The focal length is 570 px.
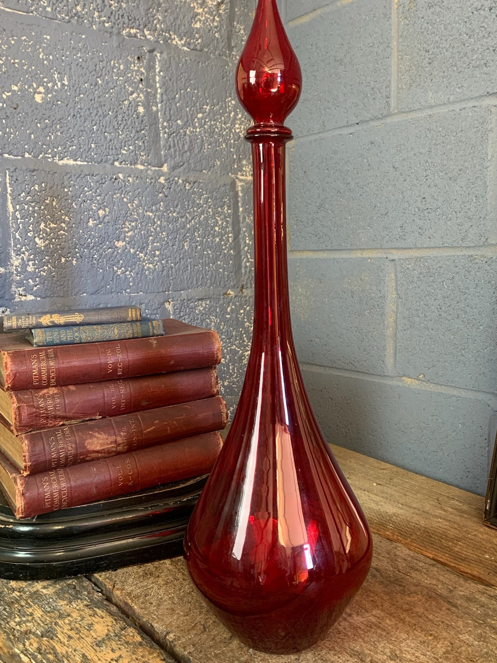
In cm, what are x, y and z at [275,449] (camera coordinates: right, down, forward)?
(2, 9, 43)

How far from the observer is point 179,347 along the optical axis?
2.12 feet

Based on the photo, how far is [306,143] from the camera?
0.98 metres

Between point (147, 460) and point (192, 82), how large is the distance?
0.65 m

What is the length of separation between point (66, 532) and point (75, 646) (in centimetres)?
13

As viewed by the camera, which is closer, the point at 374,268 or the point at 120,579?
the point at 120,579

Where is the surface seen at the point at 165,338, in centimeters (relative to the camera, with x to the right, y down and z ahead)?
(-9, 1, 64)

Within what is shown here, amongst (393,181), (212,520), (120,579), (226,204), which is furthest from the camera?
(226,204)

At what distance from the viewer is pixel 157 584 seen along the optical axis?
561 millimetres

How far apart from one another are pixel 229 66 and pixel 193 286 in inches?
15.6

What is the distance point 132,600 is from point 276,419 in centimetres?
24

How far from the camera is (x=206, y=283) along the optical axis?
101 centimetres

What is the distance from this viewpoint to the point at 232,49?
997mm

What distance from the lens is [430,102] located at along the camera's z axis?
781mm

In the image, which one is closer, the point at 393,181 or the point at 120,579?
the point at 120,579

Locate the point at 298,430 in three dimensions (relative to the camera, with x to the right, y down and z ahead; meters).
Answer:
(0.04, 0.08, 0.44)

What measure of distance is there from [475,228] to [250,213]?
44cm

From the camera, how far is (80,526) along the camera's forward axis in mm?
586

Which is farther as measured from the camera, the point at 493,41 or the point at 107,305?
the point at 107,305

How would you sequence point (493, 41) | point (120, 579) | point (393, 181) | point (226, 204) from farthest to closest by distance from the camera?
point (226, 204), point (393, 181), point (493, 41), point (120, 579)

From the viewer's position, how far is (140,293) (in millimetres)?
936

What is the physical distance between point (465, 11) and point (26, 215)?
66cm

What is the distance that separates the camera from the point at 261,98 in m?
0.42
